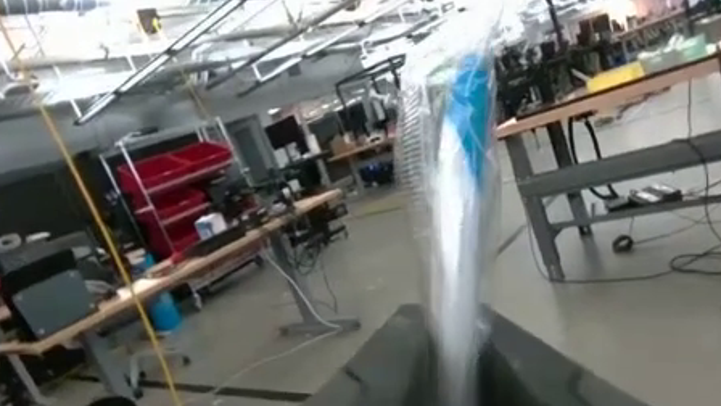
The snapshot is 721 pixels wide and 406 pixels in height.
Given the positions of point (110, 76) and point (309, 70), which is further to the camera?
point (309, 70)

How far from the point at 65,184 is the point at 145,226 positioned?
29.28 inches

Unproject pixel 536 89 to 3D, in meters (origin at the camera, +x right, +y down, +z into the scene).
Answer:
(0.915, -0.586, 2.678)

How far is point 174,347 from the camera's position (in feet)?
13.03

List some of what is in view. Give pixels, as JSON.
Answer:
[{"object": "wrapped blue toothbrush", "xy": [459, 184]}]

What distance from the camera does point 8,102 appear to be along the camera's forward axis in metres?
4.55

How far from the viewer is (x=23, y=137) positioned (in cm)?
462.5

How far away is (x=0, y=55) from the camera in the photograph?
4257mm

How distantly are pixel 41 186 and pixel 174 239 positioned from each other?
45.36 inches

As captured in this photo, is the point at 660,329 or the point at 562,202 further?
the point at 562,202

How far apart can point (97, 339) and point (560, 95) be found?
242.8 centimetres

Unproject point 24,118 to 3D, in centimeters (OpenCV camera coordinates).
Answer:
(-290.2, -72.5, 469.5)

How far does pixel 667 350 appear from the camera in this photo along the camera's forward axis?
5.462 ft

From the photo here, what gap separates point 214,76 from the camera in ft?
18.14

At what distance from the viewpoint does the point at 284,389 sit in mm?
2571

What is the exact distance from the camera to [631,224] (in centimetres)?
283.7

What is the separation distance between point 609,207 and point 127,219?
3923 millimetres
